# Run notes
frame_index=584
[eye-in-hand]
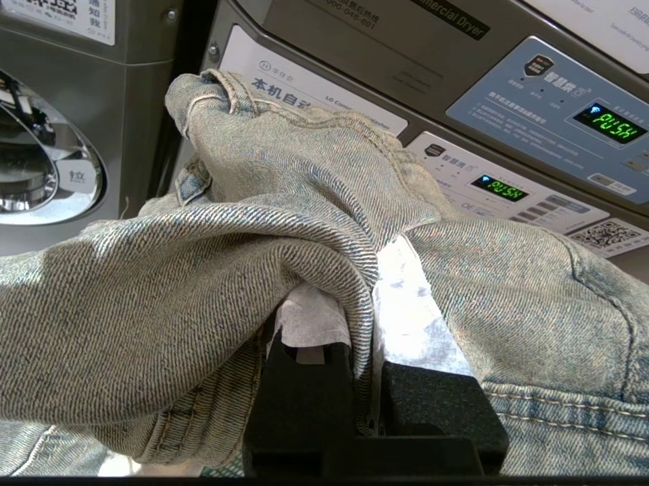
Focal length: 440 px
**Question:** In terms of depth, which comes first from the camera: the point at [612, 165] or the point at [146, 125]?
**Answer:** The point at [612, 165], it seems.

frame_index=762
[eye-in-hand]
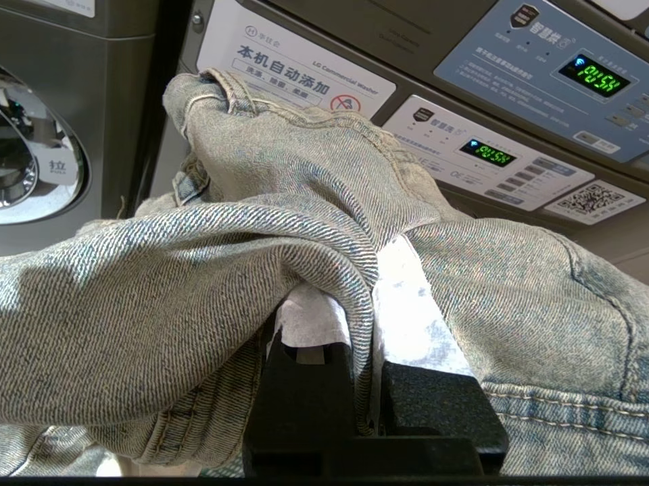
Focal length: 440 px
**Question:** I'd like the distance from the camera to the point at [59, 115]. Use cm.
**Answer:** 56 cm, roughly.

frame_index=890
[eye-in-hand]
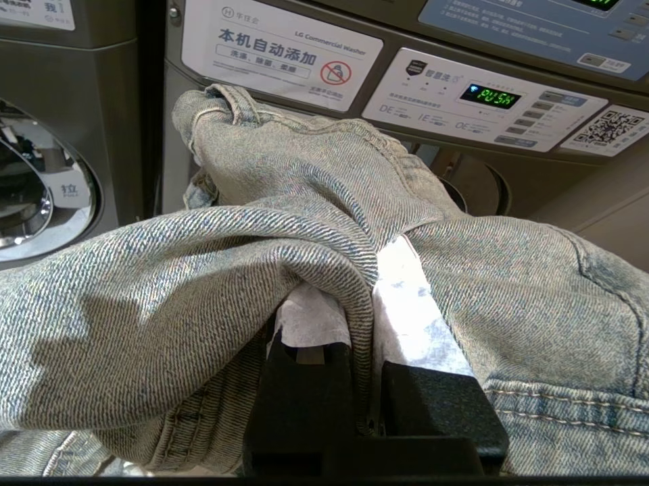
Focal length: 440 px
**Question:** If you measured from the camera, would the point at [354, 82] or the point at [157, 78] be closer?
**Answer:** It's the point at [354, 82].

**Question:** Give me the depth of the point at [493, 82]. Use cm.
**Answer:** Somewhere near 50 cm.

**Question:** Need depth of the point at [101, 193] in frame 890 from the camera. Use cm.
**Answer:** It's roughly 70 cm from the lens.

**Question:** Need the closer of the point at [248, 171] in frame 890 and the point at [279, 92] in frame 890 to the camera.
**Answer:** Pretty sure it's the point at [248, 171] in frame 890.

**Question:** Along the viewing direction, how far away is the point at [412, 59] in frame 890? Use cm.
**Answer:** It's 46 cm away.

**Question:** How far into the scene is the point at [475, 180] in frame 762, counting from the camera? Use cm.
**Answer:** I'd say 58 cm.

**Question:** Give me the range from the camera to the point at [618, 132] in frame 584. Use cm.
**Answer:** Roughly 43 cm from the viewpoint.

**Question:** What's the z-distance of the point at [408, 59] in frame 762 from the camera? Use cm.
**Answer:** Estimated at 42 cm.

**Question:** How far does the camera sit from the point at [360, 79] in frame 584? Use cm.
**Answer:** It's roughly 41 cm from the lens.

